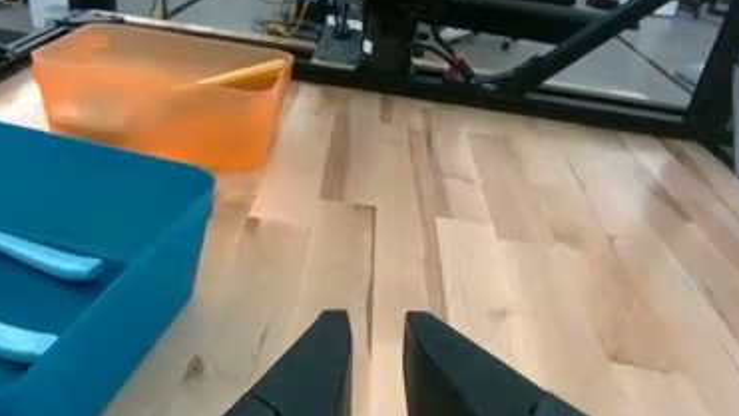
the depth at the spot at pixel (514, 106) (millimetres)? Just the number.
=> 736
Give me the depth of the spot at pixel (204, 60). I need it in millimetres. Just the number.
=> 573
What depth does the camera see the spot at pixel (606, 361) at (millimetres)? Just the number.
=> 362
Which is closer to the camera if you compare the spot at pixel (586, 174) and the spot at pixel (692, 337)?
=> spot at pixel (692, 337)
